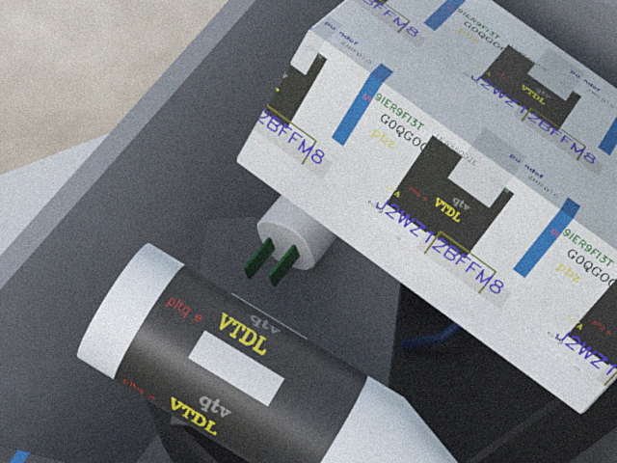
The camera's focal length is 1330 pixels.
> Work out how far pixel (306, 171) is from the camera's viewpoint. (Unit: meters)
Looks like 0.478 metres.
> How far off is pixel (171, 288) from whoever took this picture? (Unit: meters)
0.453 metres from the camera.
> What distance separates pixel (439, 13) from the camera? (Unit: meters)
Approximately 0.498 metres.
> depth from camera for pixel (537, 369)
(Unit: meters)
About 0.476 metres from the camera.
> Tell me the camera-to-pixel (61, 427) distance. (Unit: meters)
The camera is 0.578 metres from pixel (61, 427).
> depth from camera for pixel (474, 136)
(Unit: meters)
0.450 metres, roughly.
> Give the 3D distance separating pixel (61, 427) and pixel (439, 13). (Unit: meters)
The distance is about 0.242 metres.
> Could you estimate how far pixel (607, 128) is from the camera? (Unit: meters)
I'd say 0.494 metres.
